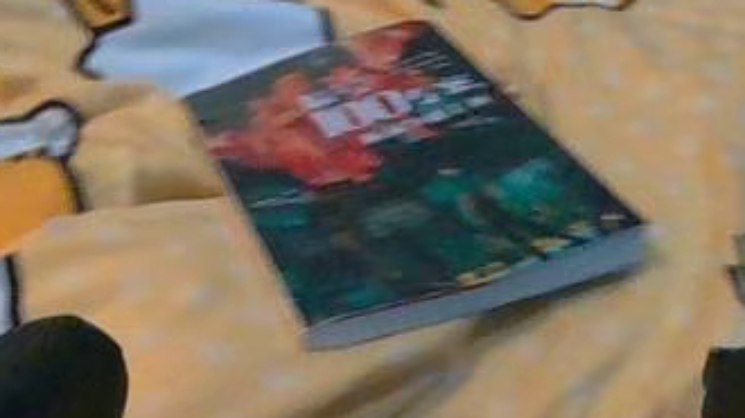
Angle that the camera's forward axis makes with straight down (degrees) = 52°
